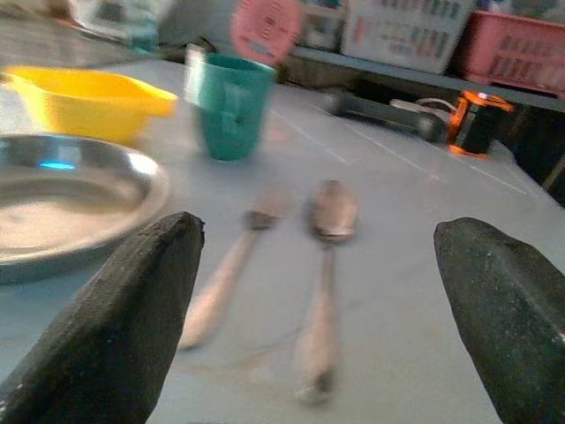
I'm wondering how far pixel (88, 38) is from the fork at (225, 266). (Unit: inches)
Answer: Roughly 37.5 in in a straight line.
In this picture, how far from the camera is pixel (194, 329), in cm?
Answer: 18.9 cm.
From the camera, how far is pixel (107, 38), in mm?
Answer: 948 mm or so.
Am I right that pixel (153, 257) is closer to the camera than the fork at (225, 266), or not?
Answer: Yes.
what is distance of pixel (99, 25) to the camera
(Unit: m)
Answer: Roughly 0.931 m.
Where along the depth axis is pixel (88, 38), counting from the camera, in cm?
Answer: 92.6 cm.
